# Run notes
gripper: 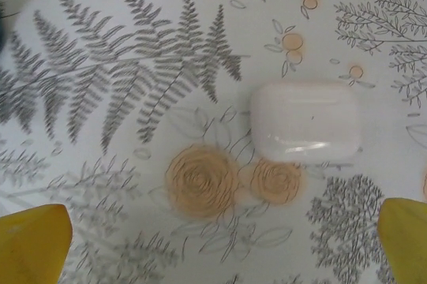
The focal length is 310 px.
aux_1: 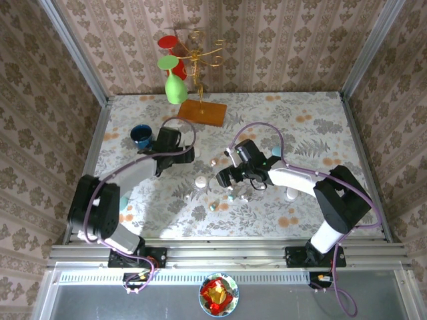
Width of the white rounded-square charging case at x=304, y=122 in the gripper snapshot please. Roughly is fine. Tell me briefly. roughly 59 mm
